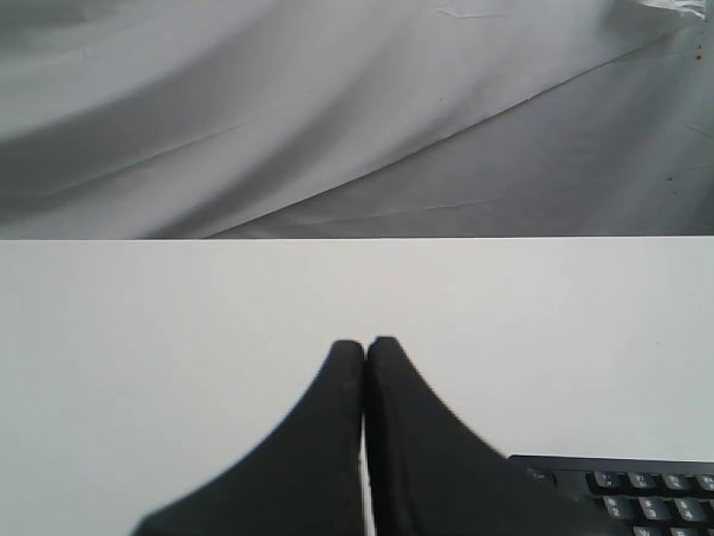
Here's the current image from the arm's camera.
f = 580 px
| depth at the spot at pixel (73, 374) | 44 cm |
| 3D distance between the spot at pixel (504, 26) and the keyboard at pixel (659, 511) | 90 cm |
